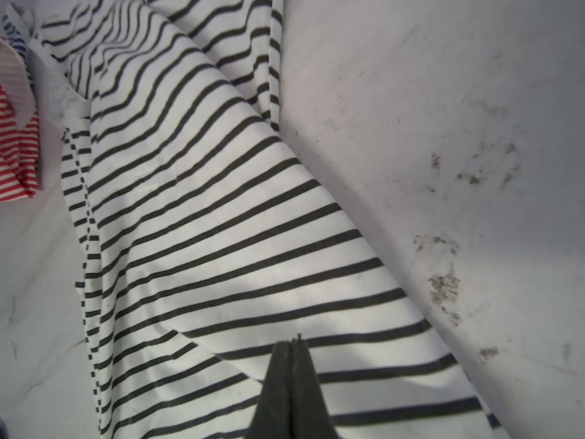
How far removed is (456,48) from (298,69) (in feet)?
0.321

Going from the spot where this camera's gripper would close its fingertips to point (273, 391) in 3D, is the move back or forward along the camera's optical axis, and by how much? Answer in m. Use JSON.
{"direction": "back", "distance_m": 0.026}

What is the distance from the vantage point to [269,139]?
173 mm

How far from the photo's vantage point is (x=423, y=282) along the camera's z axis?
5.81 inches

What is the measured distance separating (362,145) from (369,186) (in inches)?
1.00

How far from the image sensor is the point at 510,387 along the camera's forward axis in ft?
0.431

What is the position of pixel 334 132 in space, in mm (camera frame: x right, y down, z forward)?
(29, -55, 168)

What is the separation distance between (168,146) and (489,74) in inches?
9.12

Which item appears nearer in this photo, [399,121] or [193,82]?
[399,121]

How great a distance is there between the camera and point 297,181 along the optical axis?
0.166 metres

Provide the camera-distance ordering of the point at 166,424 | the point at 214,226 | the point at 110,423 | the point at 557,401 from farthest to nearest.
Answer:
the point at 110,423
the point at 166,424
the point at 214,226
the point at 557,401

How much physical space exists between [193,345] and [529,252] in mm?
237

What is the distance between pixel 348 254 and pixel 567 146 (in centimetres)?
11.7

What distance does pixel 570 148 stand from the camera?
0.399 ft

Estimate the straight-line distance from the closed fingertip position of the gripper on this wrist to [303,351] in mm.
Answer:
12

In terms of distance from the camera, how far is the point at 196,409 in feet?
0.697

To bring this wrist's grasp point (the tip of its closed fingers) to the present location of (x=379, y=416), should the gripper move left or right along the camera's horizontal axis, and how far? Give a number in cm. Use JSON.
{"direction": "right", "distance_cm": 4.9}

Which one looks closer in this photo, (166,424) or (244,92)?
(244,92)

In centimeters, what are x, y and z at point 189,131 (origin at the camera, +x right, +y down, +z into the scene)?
(-8.4, -6.7, 19.9)

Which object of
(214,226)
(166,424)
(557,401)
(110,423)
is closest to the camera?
(557,401)

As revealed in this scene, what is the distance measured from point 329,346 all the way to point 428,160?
0.122 m

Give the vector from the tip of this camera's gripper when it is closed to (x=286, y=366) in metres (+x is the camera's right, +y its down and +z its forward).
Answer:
(-0.001, -0.006, -0.017)

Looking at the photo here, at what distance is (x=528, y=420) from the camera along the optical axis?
0.129 meters

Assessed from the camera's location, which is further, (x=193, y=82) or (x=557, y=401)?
(x=193, y=82)

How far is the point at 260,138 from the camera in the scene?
0.174 metres

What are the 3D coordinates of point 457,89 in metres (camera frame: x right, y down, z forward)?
(0.093, -0.069, 0.140)

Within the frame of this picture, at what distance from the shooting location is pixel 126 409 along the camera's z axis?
9.78 inches
